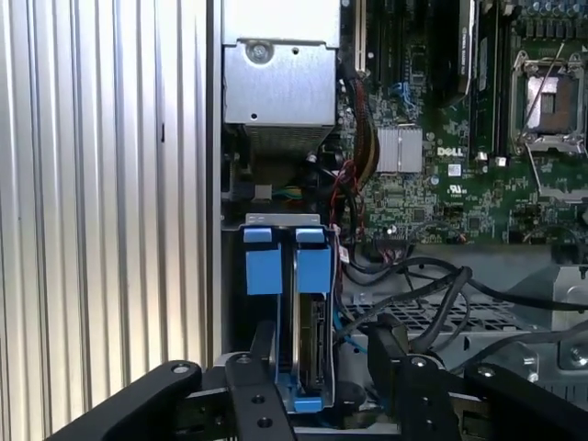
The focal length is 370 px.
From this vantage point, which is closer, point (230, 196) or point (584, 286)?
point (230, 196)

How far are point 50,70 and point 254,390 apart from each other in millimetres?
393

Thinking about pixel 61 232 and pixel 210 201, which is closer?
pixel 210 201

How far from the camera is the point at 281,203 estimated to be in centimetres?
28.7

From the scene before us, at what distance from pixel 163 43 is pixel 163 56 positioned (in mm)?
13

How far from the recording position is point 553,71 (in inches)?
14.25

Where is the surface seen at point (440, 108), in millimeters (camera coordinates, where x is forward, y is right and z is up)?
(332, 135, 107)

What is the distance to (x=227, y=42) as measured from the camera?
198mm

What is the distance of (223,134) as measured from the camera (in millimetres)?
213

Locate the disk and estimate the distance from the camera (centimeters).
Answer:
(313,344), 22.9 centimeters

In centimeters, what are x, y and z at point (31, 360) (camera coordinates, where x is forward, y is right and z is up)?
(35.6, -25.9, -13.4)

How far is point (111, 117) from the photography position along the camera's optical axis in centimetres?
35.4

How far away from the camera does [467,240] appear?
36.8 centimetres

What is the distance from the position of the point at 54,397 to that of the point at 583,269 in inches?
19.54

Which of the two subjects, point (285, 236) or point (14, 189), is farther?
point (14, 189)

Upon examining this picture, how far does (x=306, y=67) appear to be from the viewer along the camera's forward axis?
204mm

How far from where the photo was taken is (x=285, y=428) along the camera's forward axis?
73mm

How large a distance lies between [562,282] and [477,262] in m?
0.10
